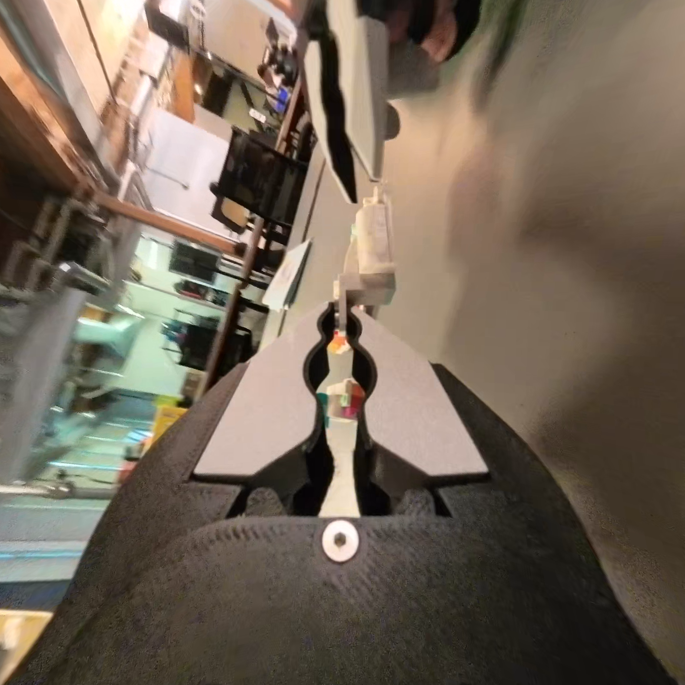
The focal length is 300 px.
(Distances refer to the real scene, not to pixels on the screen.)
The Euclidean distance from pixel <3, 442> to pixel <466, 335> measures 5829 millimeters.
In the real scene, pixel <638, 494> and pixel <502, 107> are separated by 198 millimeters, point to point.
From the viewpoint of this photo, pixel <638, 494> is 83 millimeters away.
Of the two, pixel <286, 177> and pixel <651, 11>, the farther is pixel <286, 177>.
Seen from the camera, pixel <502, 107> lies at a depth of 169 millimeters.
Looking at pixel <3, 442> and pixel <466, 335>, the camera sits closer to pixel <466, 335>.
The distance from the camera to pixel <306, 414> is 79 millimeters.
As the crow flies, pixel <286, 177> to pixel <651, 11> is 2282 millimeters.
